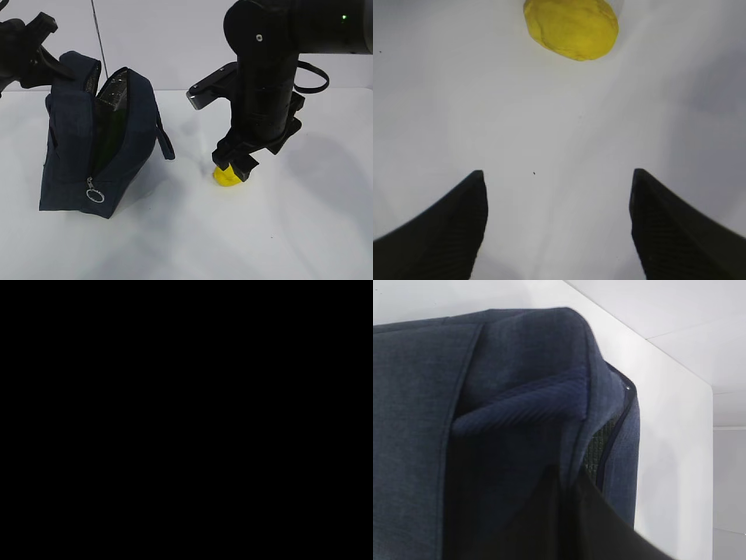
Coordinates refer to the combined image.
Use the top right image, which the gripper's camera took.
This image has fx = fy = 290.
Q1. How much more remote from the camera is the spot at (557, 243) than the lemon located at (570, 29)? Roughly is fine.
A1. 11 centimeters.

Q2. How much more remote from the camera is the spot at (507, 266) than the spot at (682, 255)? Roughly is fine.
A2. 22 centimeters.

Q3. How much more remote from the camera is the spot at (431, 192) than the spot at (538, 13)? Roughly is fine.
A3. 6 centimeters.

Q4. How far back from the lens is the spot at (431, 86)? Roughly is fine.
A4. 22 centimeters.

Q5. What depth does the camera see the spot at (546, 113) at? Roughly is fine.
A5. 25 centimeters.

